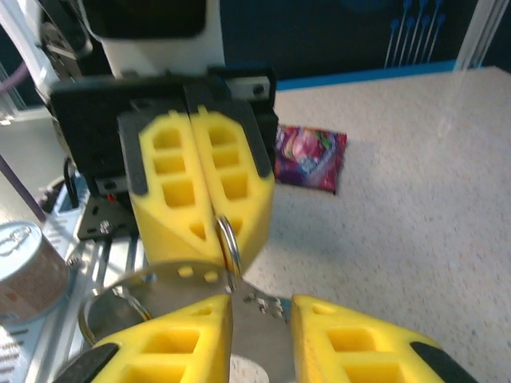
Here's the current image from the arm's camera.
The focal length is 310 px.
Prompt: Estimate how much forward motion is left before the fingertips draw even with the tin can at (34,273). Tell me briefly.
Response: Close to 14.6 cm.

Prompt: Work out how far left or right the tin can at (34,273) is from the claw. Tell me briefly.
Response: 19.9 cm to the left, more or less.

